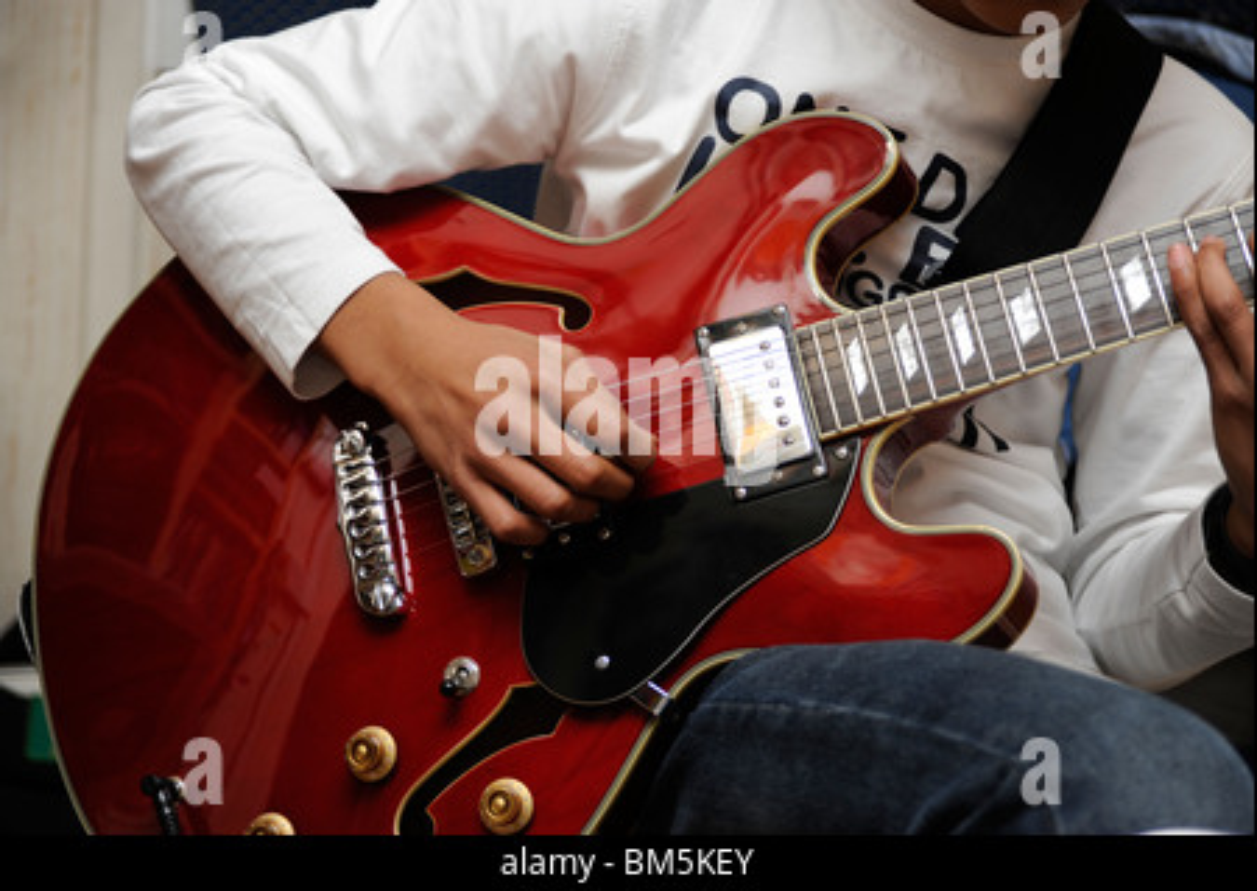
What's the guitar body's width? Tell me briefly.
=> 43.6 centimeters, roughly.
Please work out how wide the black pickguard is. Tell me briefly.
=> 6.8 centimeters
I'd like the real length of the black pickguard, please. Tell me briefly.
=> Best guess, 17.6 centimeters.
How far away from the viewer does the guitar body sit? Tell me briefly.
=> I'd estimate 92.9 centimeters.
